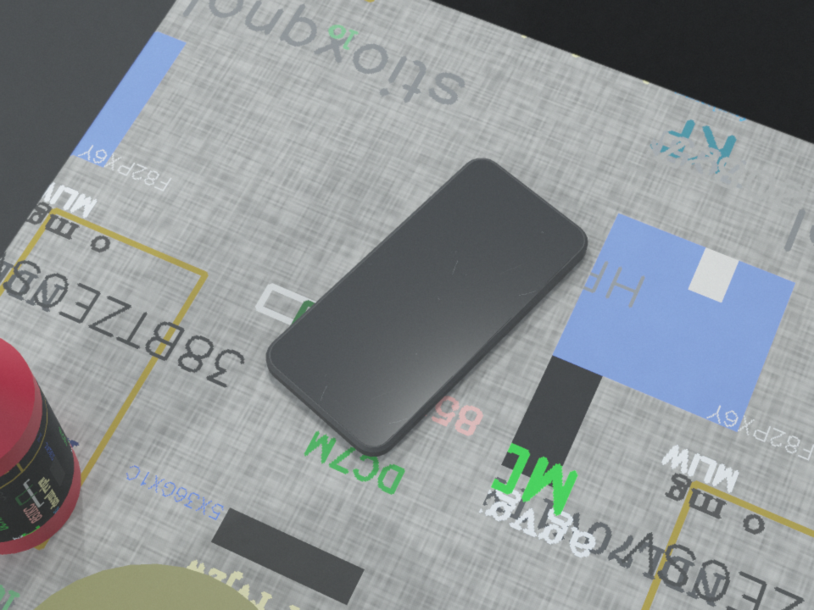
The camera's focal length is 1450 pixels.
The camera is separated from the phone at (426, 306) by 61.5 cm.
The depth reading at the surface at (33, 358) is 61.2 cm.
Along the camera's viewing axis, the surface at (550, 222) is 63.5 cm out.
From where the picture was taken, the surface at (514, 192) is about 64.1 cm away.
